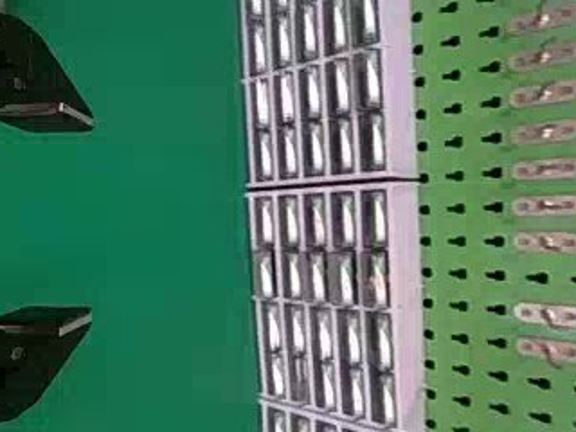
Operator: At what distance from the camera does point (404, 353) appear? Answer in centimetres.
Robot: 52.5
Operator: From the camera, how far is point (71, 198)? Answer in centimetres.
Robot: 36.3
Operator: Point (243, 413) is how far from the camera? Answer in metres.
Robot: 0.570
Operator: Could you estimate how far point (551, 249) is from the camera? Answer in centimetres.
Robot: 53.3
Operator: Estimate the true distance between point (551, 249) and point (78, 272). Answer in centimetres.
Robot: 57.7
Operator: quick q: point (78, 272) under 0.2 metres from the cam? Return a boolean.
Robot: False
